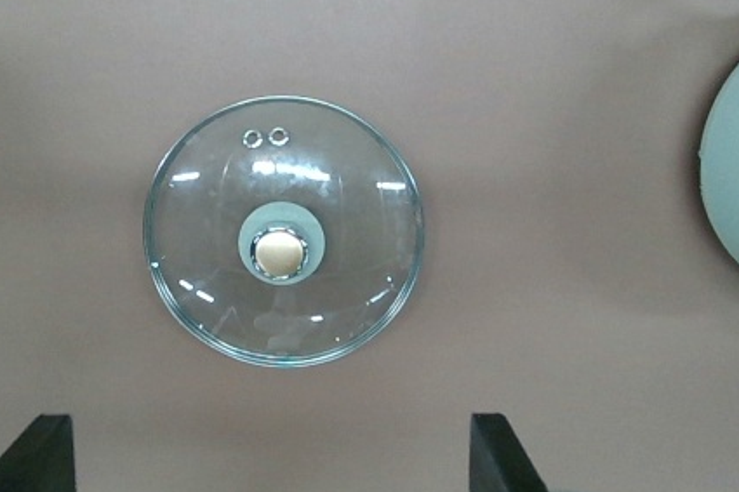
Ignoring sideways offset, the round knob located at (x=279, y=252) is ahead of the fingertips along the tool axis by 0.374 meters.
The gripper's remaining advance to be level with the lid located at (x=286, y=218) is 0.393 meters.
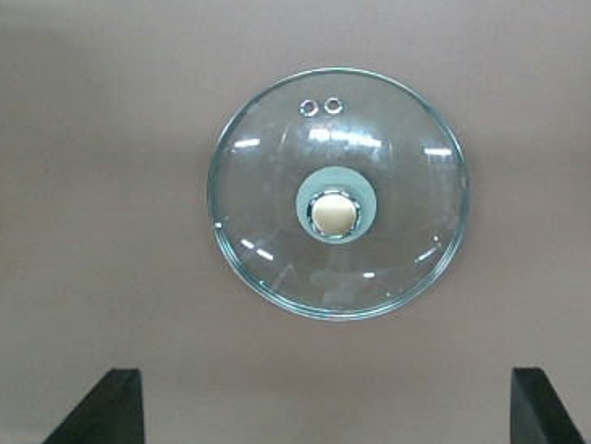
Ignoring sideways offset, the round knob located at (x=333, y=212) is ahead of the fingertips along the tool axis by 0.373 meters.
The gripper's remaining advance to be level with the lid located at (x=339, y=175) is 0.400 meters.
